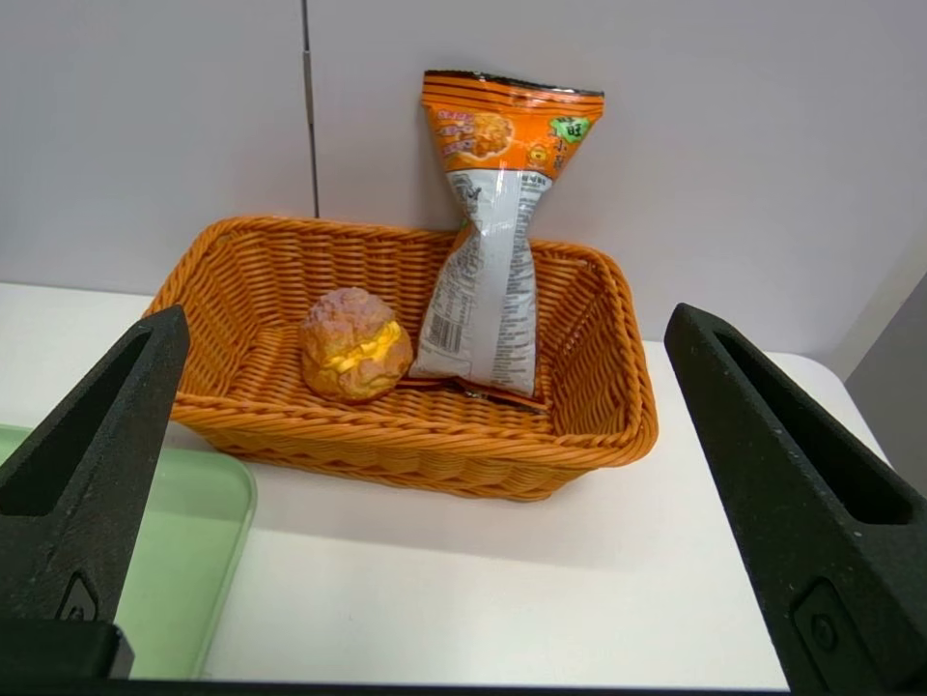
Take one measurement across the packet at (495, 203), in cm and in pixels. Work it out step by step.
Actual span ≈ 18.7 cm
Edges: (468, 381), (515, 80)
Apparent span = √((515 − 468)² + (381 − 80)²) = 305 px
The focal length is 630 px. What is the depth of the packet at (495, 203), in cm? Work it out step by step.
Depth = focal length × actual span / apparent span = 630 × 18.7 / 305 = 38.6 cm
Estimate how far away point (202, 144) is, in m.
0.439
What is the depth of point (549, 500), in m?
0.390
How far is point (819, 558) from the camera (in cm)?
7.4
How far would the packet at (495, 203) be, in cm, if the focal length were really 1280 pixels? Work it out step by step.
Depth = focal length × actual span / apparent span = 1280 × 18.7 / 305 = 78.5 cm
